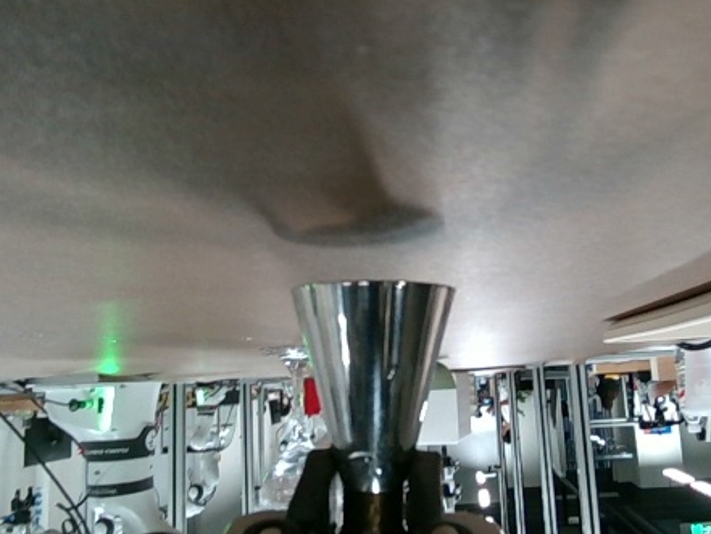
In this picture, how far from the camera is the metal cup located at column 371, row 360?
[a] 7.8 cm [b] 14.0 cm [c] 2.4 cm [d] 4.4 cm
b
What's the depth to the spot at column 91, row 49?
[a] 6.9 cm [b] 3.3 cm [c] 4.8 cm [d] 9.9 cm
a
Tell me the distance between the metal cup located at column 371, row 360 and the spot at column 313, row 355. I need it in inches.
0.7 in.
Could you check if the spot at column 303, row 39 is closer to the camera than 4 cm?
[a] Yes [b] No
b
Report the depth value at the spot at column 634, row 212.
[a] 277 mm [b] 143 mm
b
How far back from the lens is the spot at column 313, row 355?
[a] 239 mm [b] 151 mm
b
